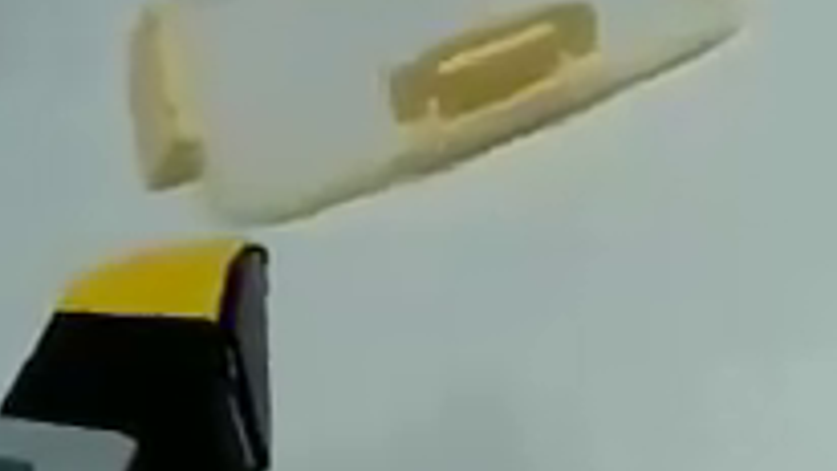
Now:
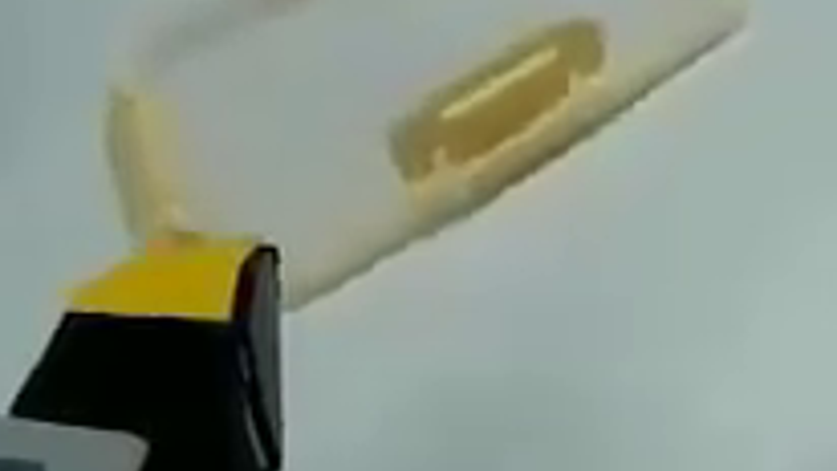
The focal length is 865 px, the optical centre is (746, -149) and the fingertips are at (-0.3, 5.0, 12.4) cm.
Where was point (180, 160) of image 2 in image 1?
[193, 80]
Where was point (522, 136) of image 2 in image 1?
[515, 99]
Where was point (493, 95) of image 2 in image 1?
[489, 57]
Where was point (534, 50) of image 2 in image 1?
[532, 23]
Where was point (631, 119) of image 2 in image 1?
[618, 100]
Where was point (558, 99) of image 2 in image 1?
[552, 70]
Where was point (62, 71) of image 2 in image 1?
out of view
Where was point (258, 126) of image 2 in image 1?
[272, 60]
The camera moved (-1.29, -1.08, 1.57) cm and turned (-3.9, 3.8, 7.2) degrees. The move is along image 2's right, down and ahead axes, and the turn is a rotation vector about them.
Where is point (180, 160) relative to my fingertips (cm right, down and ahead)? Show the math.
In image 1: (193, 80)
Lens distortion: too large to triangulate
Estimated depth ≈ 19.3 cm
Right of the camera ≈ -15.9 cm
Down from the camera ≈ 8.7 cm
Offset = (right, down, depth) − fingertips = (-15.9, 8.7, 19.3) − (-0.3, 5.0, 12.4) = (-15.6, 3.7, 6.9) cm
Between the fingers? no
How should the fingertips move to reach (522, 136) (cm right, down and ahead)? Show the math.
In image 1: (515, 99)
Lens distortion: large, but it mostly cancels out here
With the camera's turn undone = (515, 99) rotated by (3.9, -3.8, -7.2) degrees = (487, 71)
Disparity in y = 71 − 136 = -65 px
Pixels from centre = 71 − (-149) = 220 px
Depth = (focal length × move down − pixels from centre × move ahead) / disparity = (865 × (-1.08) − 220 × 1.57) / (-65) = (-934.2 − 345.4) / (-65) = -1279.6 / (-65) = 19.7 cm
Right of the camera ≈ -5.4 cm
Down from the camera ≈ 6.9 cm
Offset = (right, down, depth) − fingertips = (-5.4, 6.9, 19.7) − (-0.3, 5.0, 12.4) = (-5.1, 1.9, 7.3) cm
Between the fingers? no
